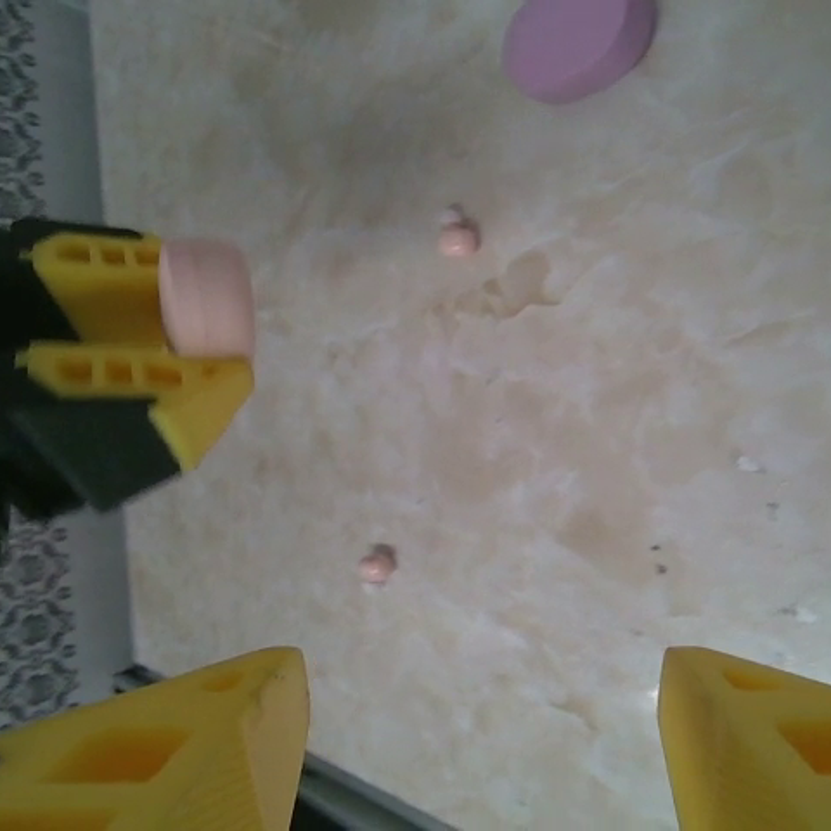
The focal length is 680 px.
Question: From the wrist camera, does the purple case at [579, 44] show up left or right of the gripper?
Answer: right

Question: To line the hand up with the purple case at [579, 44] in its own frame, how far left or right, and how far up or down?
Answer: 1.5in to the right / 3.6in up

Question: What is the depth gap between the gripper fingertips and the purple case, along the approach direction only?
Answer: roughly 8.9in

